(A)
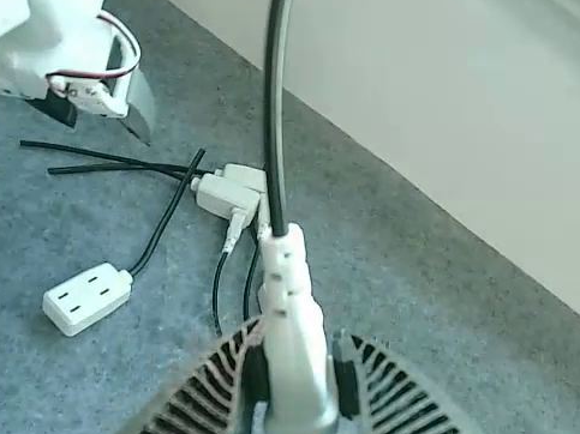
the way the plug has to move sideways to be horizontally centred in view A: right.
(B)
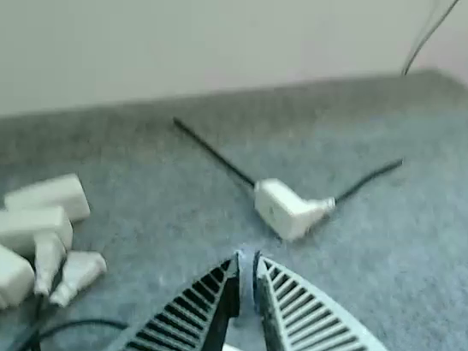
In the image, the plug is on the left.
